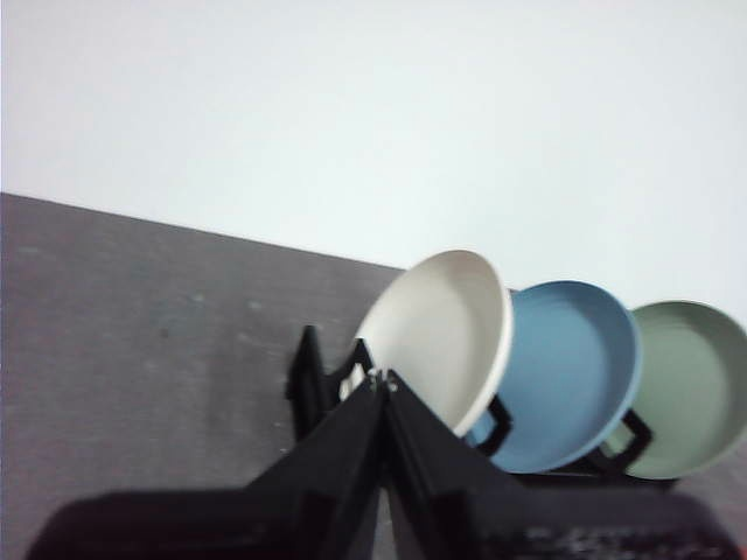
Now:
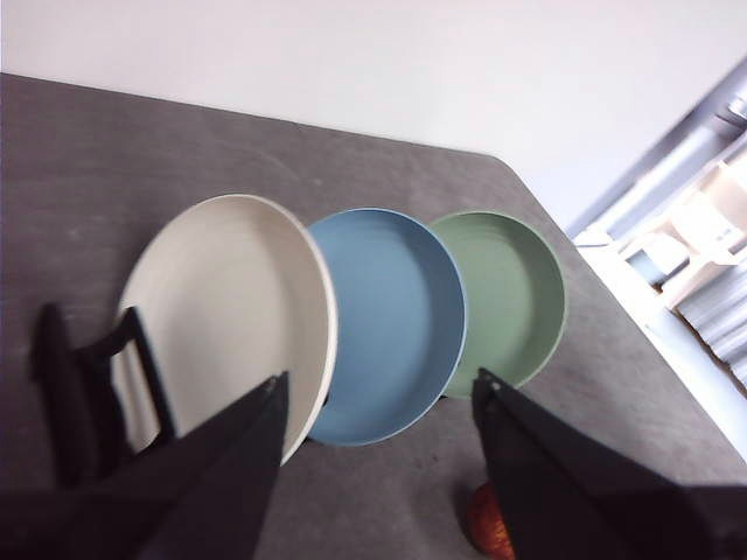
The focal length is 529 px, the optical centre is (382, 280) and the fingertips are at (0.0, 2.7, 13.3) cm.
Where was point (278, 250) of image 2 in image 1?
[469, 291]
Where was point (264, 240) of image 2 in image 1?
[459, 286]
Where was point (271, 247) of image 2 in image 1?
[464, 290]
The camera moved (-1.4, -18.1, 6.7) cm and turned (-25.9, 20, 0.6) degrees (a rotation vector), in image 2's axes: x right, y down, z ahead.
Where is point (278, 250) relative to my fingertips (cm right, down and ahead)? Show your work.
In image 1: (469, 291)
Lens distortion: small
With the camera's turn undone = (469, 291) rotated by (25.9, -20, -0.6) degrees = (277, 33)
Parallax in y = 33 − 250 = -217 px
Pixels from centre = 33 − 280 = -247 px
Depth = (focal length × move down − pixels from centre × move ahead) / parallax = (529 × (-18.1) − (-247) × 6.7) / (-217) = (-9574.9 − (-1654.9)) / (-217) = -7920 / (-217) = 36.5 cm
Right of the camera = (x − centre x) × depth / focal length = (278 − 382) × 36.5 / 529 = -7.2 cm
Down from the camera = (y − centre y) × depth / focal length = (250 − 280) × 36.5 / 529 = -2.1 cm
Offset = (right, down, depth) − fingertips = (-7.2, -2.1, 36.5) − (0.0, 2.7, 13.3) = (-7.2, -4.8, 23.2) cm
Between the fingers? no
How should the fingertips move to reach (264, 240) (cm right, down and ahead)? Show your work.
In image 1: (459, 286)
Lens distortion: small
With the camera's turn undone = (459, 286) rotated by (25.9, -20, -0.6) degrees = (266, 26)
Parallax in y = 26 − 240 = -214 px
Pixels from centre = 26 − 280 = -254 px
Depth = (focal length × move down − pixels from centre × move ahead) / parallax = (529 × (-18.1) − (-254) × 6.7) / (-214) = (-9574.9 − (-1701.8)) / (-214) = -7873.1 / (-214) = 36.8 cm
Right of the camera = (x − centre x) × depth / focal length = (264 − 382) × 36.8 / 529 = -8.2 cm
Down from the camera = (y − centre y) × depth / focal length = (240 − 280) × 36.8 / 529 = -2.8 cm
Offset = (right, down, depth) − fingertips = (-8.2, -2.8, 36.8) − (0.0, 2.7, 13.3) = (-8.2, -5.5, 23.5) cm
Between the fingers? no
